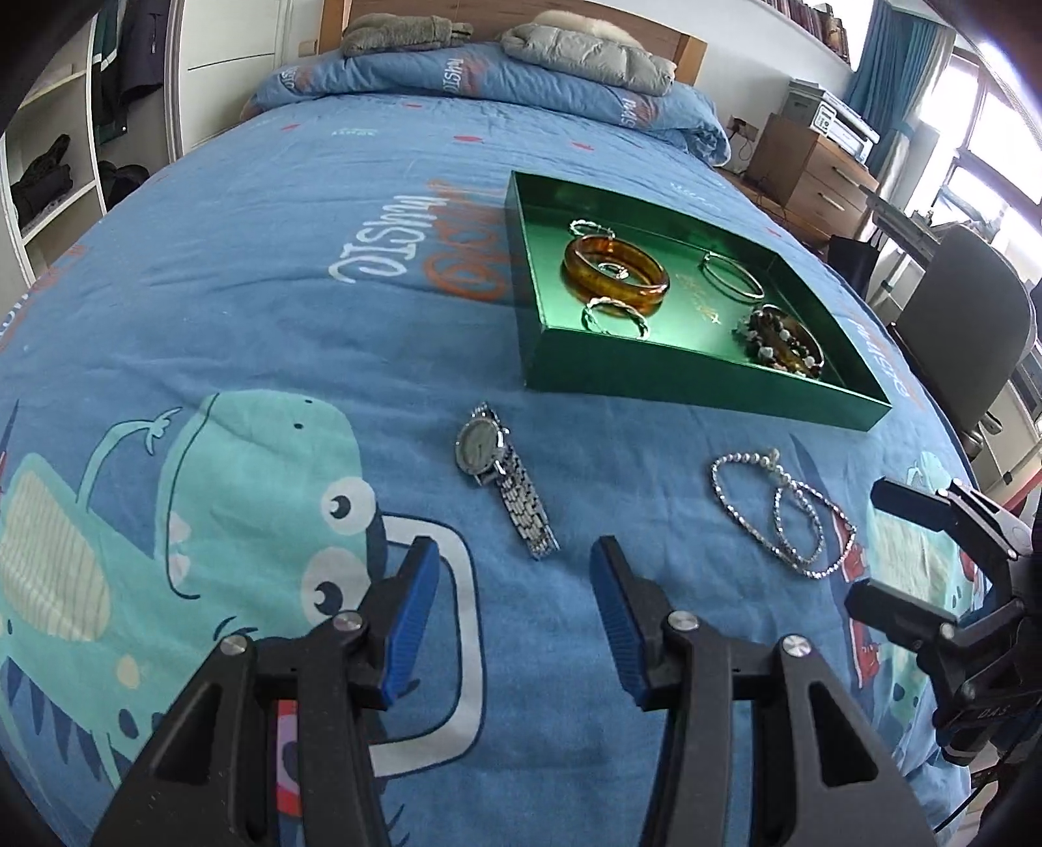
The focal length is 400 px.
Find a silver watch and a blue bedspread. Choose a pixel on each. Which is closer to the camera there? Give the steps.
Silver watch: pixel (486, 457), depth ≈ 15.3 cm
Blue bedspread: pixel (277, 336), depth ≈ 17.6 cm
Depths: 15.3 < 17.6
Closer: silver watch
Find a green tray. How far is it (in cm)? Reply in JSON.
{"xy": [692, 359], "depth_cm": 17.1}
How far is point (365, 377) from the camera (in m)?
0.172
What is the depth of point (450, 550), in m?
0.140
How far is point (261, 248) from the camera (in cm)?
21.8
